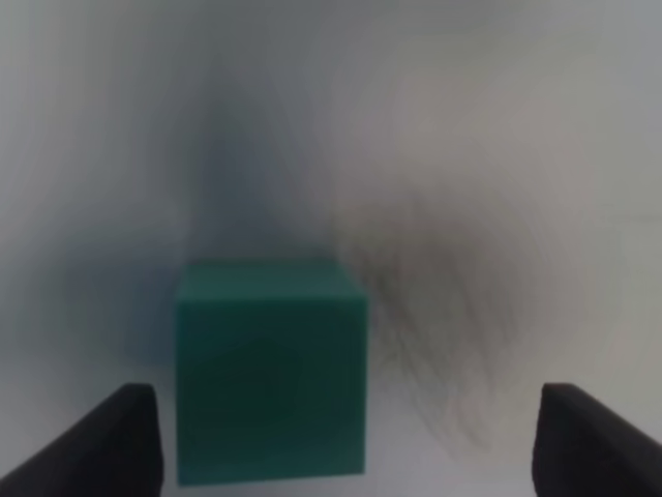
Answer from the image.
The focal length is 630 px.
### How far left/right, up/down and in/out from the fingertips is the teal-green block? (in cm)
Shift 1.7 cm left, 1.0 cm up and 1.1 cm forward.

